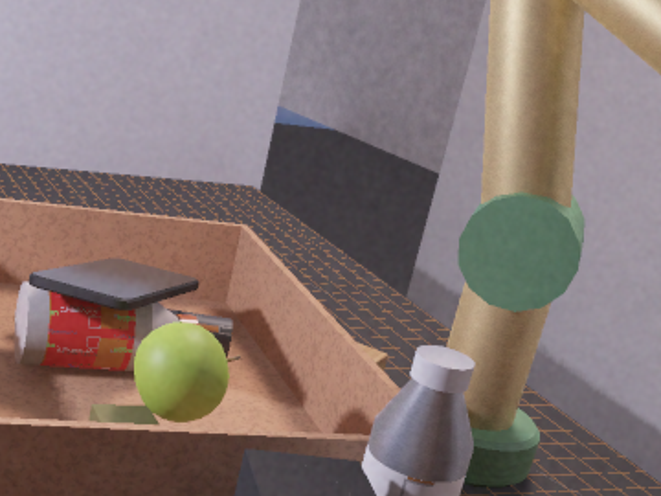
Between point column 109, row 162 and the bottle seen at column 81, row 331, the one that comes first in depth is the bottle seen at column 81, row 331.
Between point column 195, row 359 and the phone seen at column 114, row 283, the one that comes first in depth is point column 195, row 359.
Between point column 311, row 333 and point column 256, row 473, the one that comes first in depth is point column 256, row 473.
Between point column 19, row 495 and point column 652, row 107, the one that comes first in depth is point column 19, row 495.
The estimated depth of point column 153, row 478 from the camera is 580 mm.
Straight-line distance, point column 153, row 478 to point column 652, row 107: 882 mm.
